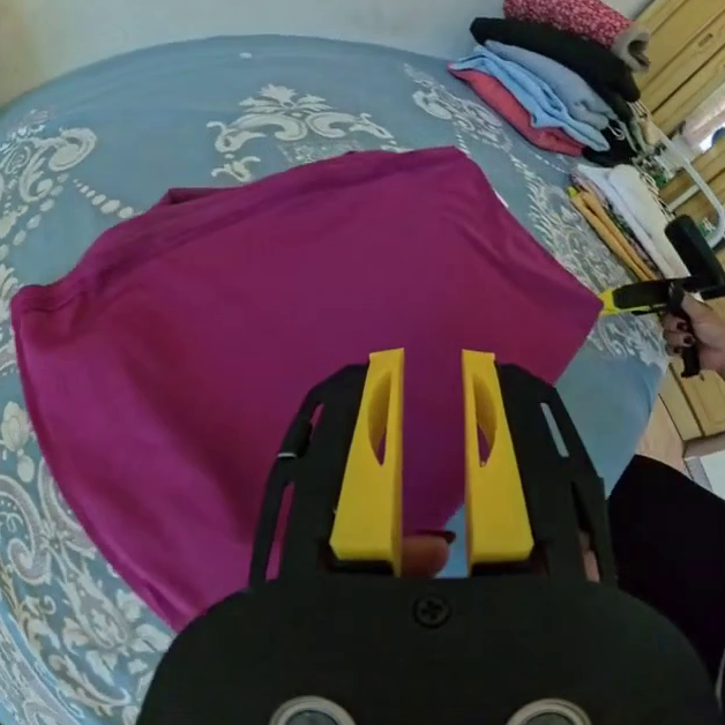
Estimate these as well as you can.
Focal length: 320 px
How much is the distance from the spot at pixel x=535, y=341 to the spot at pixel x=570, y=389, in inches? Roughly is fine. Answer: 3 inches.
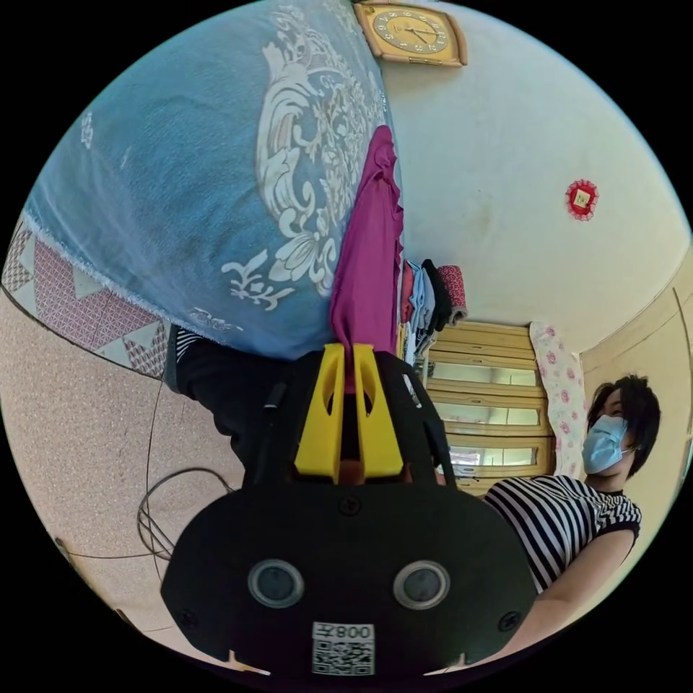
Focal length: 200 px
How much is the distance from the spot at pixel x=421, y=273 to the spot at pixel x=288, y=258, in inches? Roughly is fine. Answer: 57 inches.
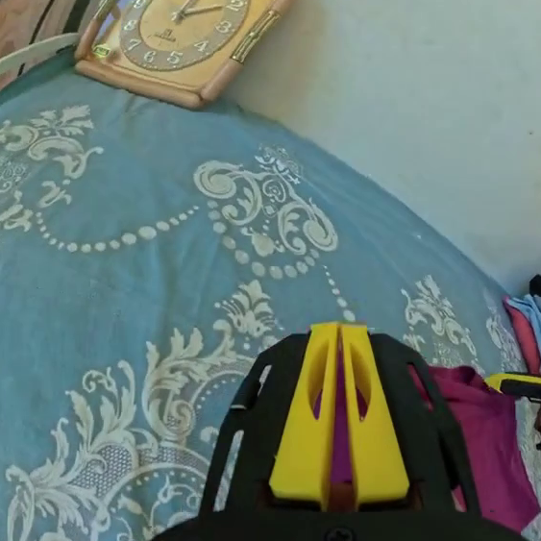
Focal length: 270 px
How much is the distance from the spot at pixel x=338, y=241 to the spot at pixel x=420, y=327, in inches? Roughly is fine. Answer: 10 inches.
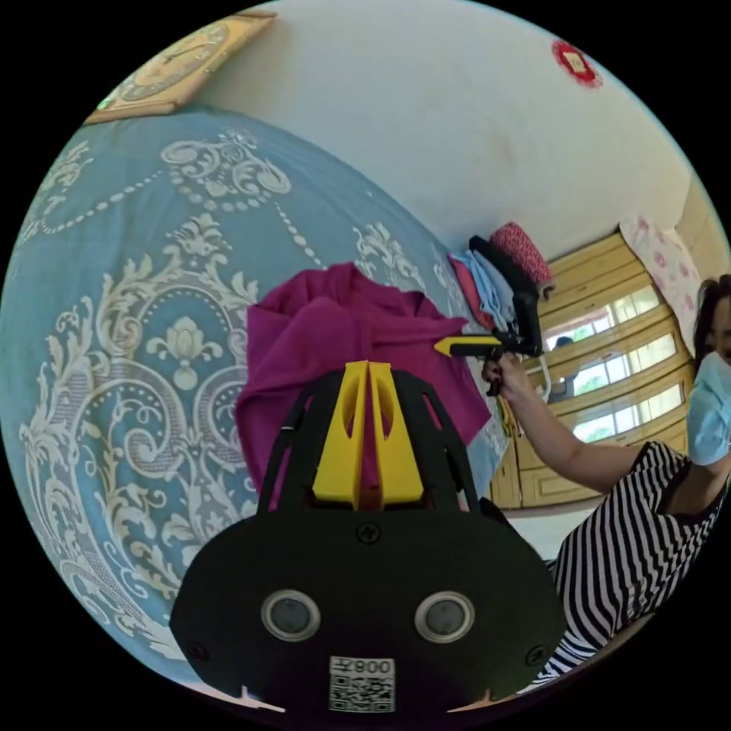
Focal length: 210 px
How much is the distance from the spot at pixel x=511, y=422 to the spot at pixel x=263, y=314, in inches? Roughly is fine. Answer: 40 inches.
